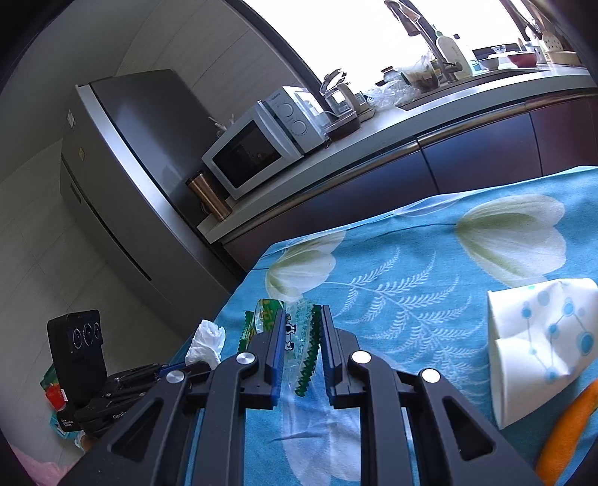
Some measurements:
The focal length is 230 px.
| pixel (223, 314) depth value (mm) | 395 |
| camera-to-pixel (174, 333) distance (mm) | 1432 |
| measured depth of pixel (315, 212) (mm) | 614 |
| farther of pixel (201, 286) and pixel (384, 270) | pixel (201, 286) |
